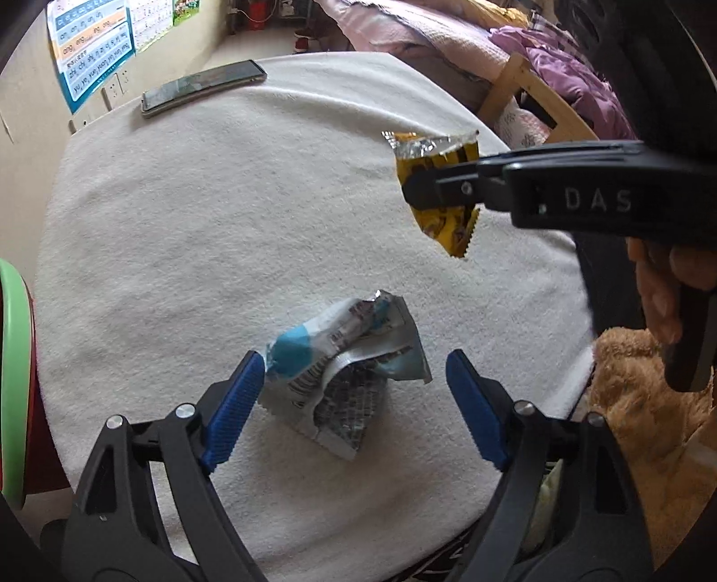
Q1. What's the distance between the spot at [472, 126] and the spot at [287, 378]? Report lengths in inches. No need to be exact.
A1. 14 inches

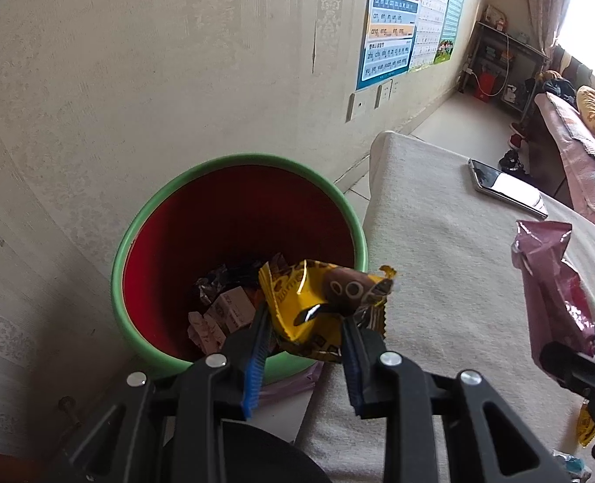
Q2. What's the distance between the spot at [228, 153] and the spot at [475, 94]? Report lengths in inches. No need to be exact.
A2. 97 inches

